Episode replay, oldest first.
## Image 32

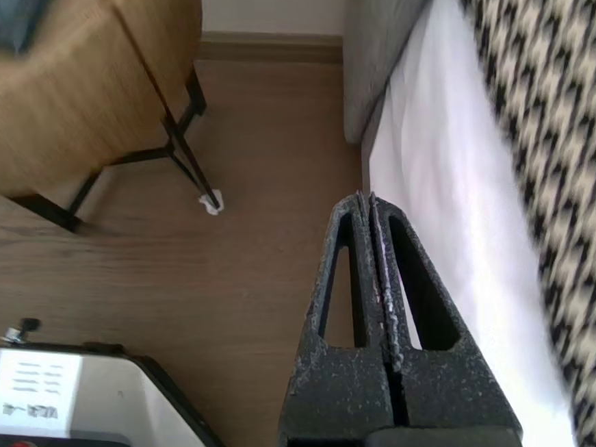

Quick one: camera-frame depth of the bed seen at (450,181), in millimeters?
The bed seen at (450,181) sits 304 millimeters from the camera.
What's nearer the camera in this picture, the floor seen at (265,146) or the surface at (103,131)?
Weighing the floor seen at (265,146) against the surface at (103,131) for camera distance, the nearer is the surface at (103,131).
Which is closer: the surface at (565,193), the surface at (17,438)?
Looking at the surface at (565,193) and the surface at (17,438), what sits nearer the lens is the surface at (565,193).
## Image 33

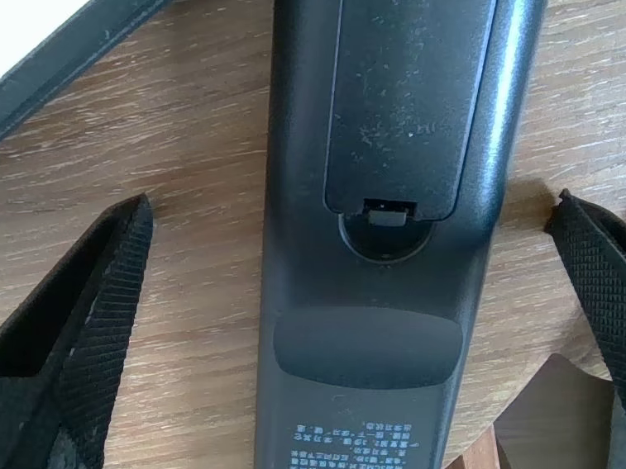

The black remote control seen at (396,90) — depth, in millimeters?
The depth of the black remote control seen at (396,90) is 95 millimeters.
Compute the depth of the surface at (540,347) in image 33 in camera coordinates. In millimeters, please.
The surface at (540,347) in image 33 is at a depth of 145 millimeters.
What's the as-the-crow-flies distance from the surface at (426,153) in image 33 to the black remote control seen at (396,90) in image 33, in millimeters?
The 3D distance between the surface at (426,153) in image 33 and the black remote control seen at (396,90) in image 33 comes to 13 millimeters.
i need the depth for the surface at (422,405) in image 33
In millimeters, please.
Looking through the camera, the surface at (422,405) in image 33 is about 126 millimeters away.
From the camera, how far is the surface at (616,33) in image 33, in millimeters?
From where the picture was taken, the surface at (616,33) in image 33 is about 114 millimeters away.
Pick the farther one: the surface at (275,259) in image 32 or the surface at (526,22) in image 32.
Checking the surface at (275,259) in image 32 against the surface at (526,22) in image 32, the farther from the camera turns out to be the surface at (275,259) in image 32.
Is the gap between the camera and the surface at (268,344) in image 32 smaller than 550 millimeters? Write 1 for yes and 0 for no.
0
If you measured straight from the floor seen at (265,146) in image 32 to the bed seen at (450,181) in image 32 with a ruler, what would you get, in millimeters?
The straight-line distance between the floor seen at (265,146) in image 32 and the bed seen at (450,181) in image 32 is 712 millimeters.
